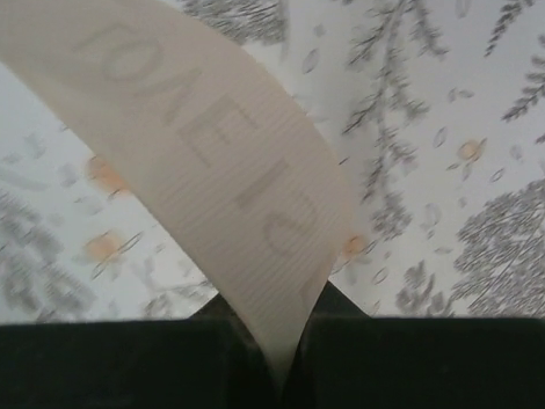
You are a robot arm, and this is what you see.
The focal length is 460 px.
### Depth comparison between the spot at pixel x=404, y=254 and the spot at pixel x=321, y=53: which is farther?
spot at pixel x=404, y=254

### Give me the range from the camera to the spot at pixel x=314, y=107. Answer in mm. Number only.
176

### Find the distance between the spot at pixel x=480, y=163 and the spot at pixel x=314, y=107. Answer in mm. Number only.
77

